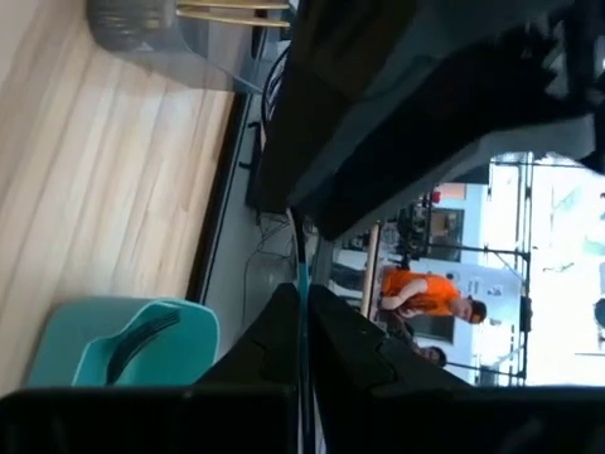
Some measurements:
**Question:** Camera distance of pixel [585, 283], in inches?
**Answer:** 143.8

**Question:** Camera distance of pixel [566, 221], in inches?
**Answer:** 147.8

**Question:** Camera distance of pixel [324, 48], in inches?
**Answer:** 3.7

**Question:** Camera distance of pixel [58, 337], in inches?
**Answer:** 10.3

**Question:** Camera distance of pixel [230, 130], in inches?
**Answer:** 20.5

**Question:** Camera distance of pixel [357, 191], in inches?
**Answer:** 5.2

